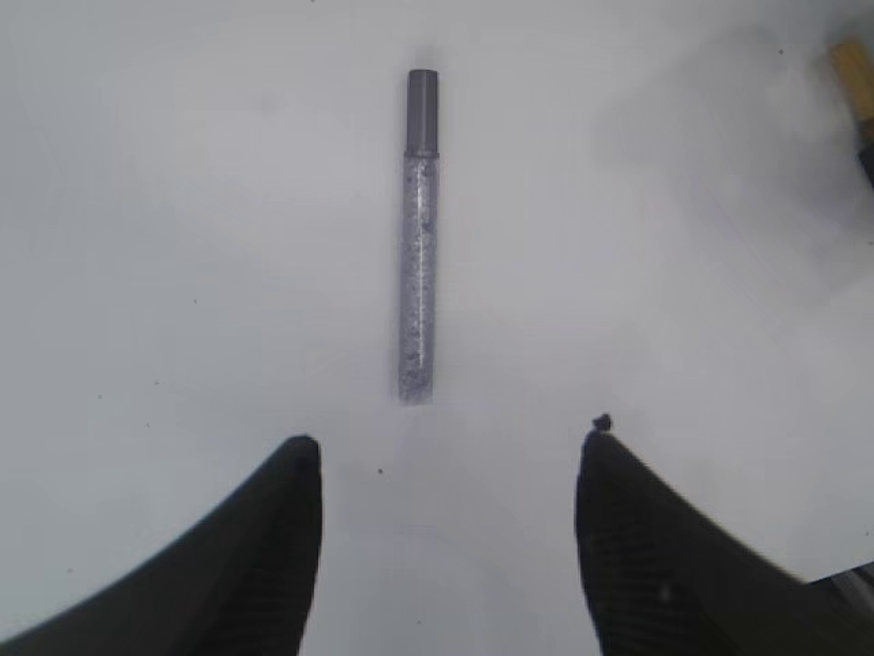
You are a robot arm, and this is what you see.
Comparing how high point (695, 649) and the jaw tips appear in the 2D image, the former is lower.
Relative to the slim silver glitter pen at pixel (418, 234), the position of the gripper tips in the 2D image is lower.
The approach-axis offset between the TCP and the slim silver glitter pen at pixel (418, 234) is 15cm.
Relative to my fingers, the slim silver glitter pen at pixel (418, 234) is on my left.
